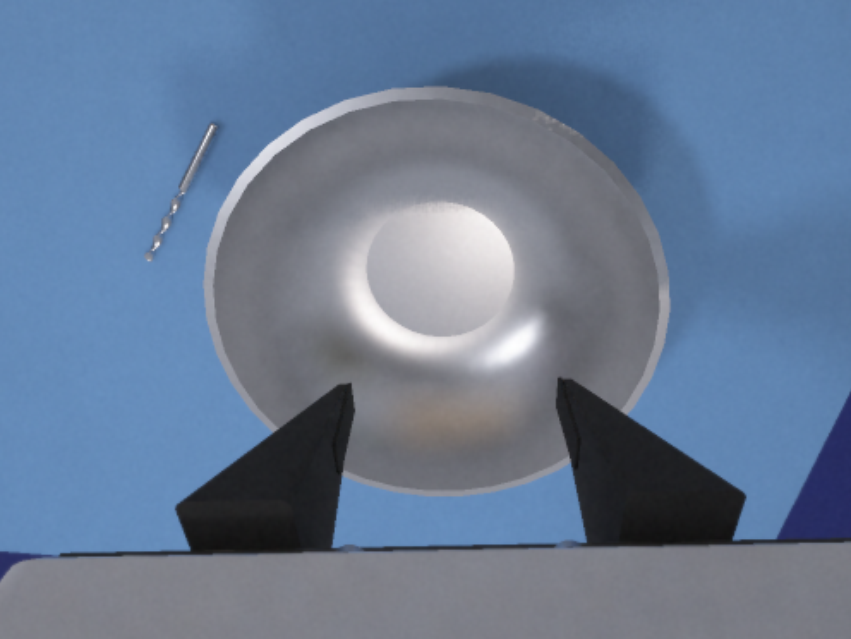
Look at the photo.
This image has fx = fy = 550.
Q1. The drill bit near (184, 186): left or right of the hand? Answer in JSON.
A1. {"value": "left"}

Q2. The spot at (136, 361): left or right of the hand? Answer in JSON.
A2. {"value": "left"}

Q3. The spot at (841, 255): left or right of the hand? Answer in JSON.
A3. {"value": "right"}

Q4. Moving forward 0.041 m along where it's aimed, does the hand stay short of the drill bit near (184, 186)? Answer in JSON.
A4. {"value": true}

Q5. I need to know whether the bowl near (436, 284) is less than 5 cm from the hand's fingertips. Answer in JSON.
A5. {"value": false}

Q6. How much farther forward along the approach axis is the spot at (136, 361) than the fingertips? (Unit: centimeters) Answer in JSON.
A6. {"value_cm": 9.2}

